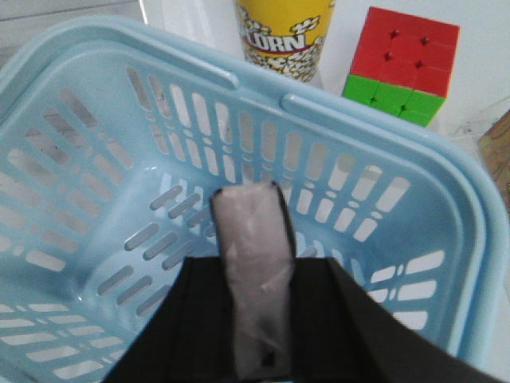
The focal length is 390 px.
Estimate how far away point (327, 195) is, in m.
0.32
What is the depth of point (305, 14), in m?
0.34
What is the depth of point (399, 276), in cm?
28.4
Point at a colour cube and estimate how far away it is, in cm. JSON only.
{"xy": [402, 63], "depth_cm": 36.2}
